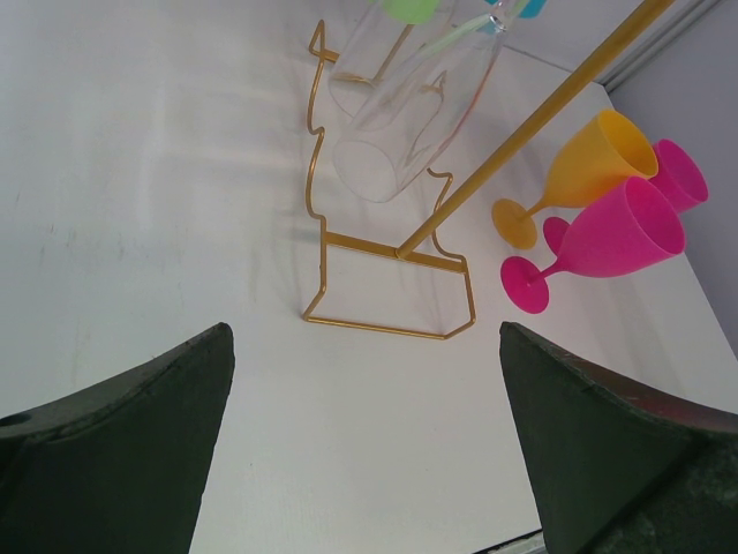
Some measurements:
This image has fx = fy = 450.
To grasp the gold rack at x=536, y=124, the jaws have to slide right.
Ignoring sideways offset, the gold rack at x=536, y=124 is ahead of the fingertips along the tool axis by 15.7 centimetres.
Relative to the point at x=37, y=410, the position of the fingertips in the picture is higher.
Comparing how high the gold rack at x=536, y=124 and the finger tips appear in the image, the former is higher.
